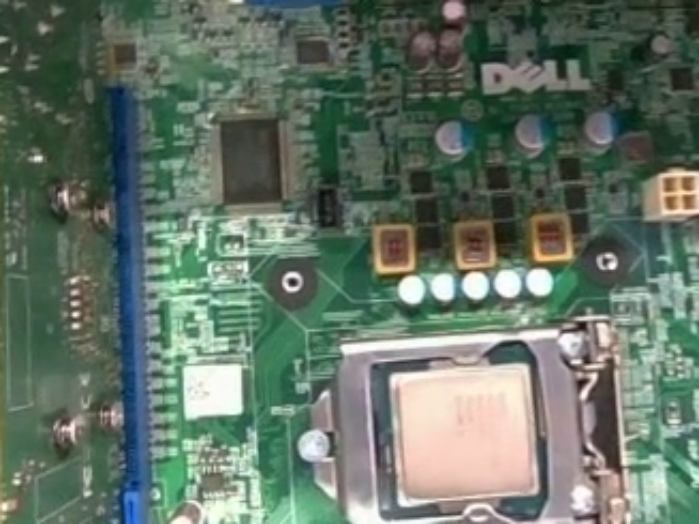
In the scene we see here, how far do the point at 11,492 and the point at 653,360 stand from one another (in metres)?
0.136

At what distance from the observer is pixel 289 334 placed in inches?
7.67

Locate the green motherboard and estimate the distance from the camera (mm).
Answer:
[278, 343], 195 mm

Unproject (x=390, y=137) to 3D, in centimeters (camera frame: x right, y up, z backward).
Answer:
(1.0, 2.9, -19.7)

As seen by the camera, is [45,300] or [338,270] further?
[338,270]

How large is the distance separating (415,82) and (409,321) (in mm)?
56

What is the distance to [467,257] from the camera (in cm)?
18.8

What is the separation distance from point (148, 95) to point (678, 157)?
4.94 inches

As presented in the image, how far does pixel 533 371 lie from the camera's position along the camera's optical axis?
190 mm

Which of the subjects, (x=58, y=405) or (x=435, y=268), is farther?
(x=435, y=268)

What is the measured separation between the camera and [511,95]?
0.648 feet

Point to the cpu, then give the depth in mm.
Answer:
(475,435), 186 mm

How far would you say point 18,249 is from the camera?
0.135m

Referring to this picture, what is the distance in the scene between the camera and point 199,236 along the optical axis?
0.197 m

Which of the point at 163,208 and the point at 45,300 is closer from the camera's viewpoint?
the point at 45,300

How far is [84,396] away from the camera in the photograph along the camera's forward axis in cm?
16.1

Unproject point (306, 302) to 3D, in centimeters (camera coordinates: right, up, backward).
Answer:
(-0.9, -0.9, -19.5)

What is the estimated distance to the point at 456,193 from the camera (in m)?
0.196

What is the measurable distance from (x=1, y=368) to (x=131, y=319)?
59mm
